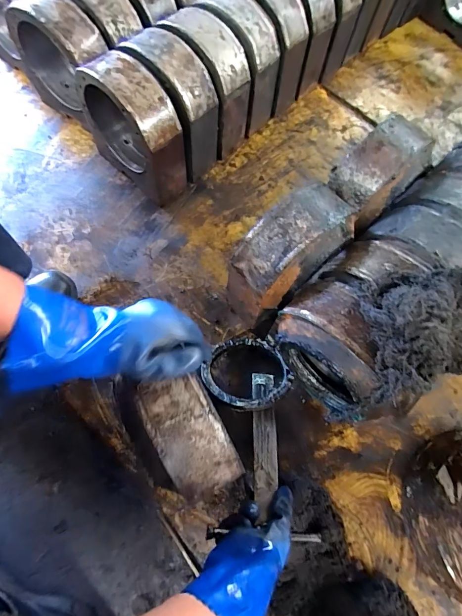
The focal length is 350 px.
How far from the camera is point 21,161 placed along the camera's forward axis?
82.4 cm

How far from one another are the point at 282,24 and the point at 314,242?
1.885 ft

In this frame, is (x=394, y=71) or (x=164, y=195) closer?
(x=164, y=195)

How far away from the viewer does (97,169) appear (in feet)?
2.718

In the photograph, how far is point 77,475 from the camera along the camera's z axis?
0.601 metres

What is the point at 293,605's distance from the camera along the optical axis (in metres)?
0.539

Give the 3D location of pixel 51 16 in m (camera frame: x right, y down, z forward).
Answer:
(-0.344, -0.559, 0.668)

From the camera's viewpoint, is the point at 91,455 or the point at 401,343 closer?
the point at 401,343

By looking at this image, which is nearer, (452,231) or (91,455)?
(452,231)

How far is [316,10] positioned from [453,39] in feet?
1.879

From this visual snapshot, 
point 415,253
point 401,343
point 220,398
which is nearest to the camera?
point 401,343

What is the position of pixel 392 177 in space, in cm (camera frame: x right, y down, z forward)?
(26.4, -21.4, 57.2)

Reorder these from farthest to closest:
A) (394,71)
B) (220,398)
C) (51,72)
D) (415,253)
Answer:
1. (394,71)
2. (51,72)
3. (220,398)
4. (415,253)

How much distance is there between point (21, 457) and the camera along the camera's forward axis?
0.605m

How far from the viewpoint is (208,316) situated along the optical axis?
0.717m

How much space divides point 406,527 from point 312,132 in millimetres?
894

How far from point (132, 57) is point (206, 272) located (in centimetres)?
41.6

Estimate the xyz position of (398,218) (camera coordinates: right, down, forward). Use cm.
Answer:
(26.9, -14.4, 56.1)

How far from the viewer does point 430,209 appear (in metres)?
0.548

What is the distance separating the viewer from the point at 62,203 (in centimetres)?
79.8

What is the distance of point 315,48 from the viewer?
0.835 m

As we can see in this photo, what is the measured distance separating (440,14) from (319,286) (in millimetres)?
1105

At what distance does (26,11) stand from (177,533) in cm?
98.5
